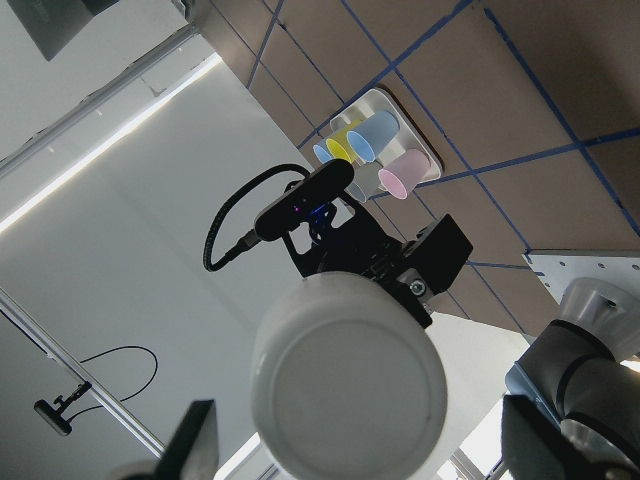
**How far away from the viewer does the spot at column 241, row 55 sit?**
About 128.2 cm.

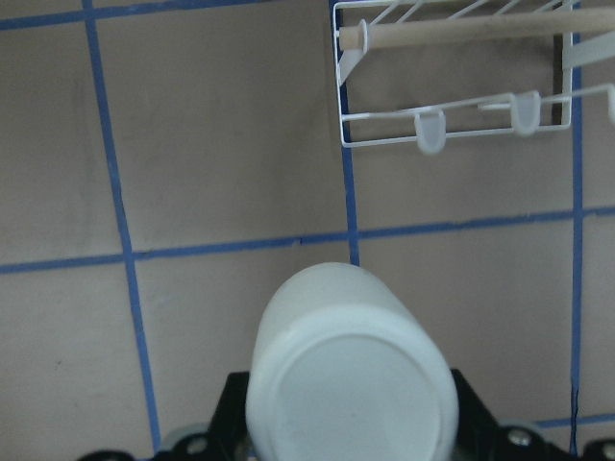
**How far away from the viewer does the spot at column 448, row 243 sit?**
About 47.7 cm.

